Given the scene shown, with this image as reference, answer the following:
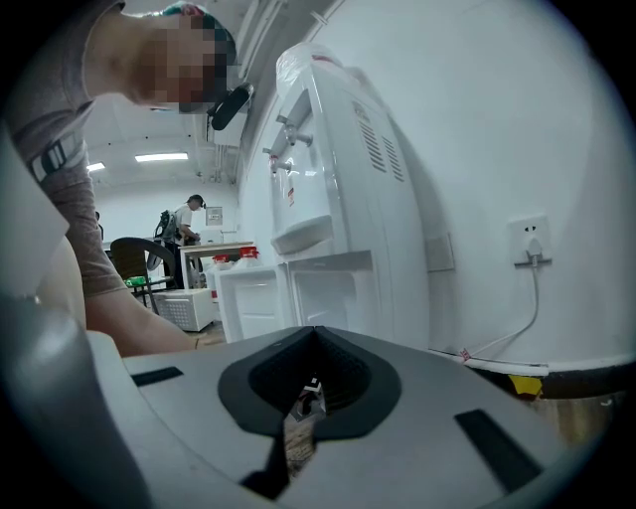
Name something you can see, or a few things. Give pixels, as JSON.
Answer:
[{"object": "cord", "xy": [530, 254]}]

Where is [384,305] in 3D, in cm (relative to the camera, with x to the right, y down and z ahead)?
(10.0, 8.4, 21.1)

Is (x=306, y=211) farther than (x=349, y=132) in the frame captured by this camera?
Yes

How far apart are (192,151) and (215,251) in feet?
9.62

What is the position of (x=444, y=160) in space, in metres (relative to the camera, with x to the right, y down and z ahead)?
(0.303, -0.218, 0.264)

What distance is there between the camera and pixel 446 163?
0.26m

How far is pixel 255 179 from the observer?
77.33 inches

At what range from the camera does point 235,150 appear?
2.93 meters

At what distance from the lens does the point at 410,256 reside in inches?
11.00

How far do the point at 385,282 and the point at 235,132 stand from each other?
11.096ft

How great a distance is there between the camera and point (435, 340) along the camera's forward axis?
1.003ft

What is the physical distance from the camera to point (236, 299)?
51.2 cm

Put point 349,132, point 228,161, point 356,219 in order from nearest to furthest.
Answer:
point 356,219 → point 349,132 → point 228,161

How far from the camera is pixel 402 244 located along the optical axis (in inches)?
10.43

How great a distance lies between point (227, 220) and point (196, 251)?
2713 millimetres

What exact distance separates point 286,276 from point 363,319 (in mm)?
268

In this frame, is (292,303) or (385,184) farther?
(292,303)

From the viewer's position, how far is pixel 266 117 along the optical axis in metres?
1.48
